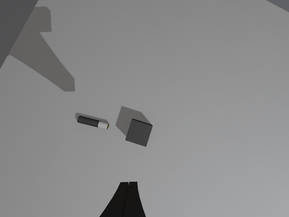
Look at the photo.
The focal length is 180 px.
**What's the distance from my viewpoint to the cube located at (139, 132)?**
Seen from the camera, the cube located at (139, 132) lies at a depth of 0.239 m.

**Tell me how far into the scene the battery located at (93, 122) sits, measured from the camera.**
The depth of the battery located at (93, 122) is 0.257 m.

**the camera and pixel (223, 178) less than 0.46 m apart?**
Yes.

**Is pixel (69, 1) in excess of 0.7 m from the lens?**
No.

**Determine whether pixel (272, 15) is located at a distance greater than 0.2 m from the camera.**
Yes.

**i need the depth for pixel (232, 196)**
Pixel (232, 196) appears at a camera distance of 0.268 m.

